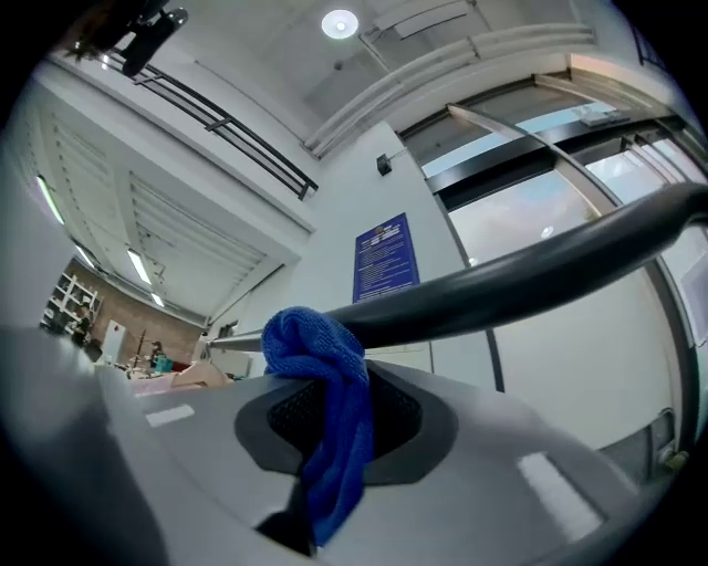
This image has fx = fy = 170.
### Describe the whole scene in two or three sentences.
A twisted blue cloth hangs from a dark bar that runs across the view, in front of a grey surface with a dark, angular recess. Behind it are a white wall with a blue sign and tall, dark-framed windows on the right. On the left, a lower area lit by strip lights holds shelves and assorted clutter.

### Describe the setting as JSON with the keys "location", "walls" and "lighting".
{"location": "indoors, in a high-ceilinged space", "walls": "mostly white", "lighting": "ceiling lights and daylight from windows"}

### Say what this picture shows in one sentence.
A fisheye view of a blue cloth draped over a dark, curved bar above a grey surface, inside a tall building with large windows.

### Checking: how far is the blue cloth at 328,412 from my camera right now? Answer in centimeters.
About 8.2 cm from the camera.

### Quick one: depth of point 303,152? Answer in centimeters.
Close to 234.5 cm.

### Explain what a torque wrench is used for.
It is used to tighten a bolt or nut to a specific torque.

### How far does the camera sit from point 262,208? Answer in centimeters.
Around 114.5 cm.

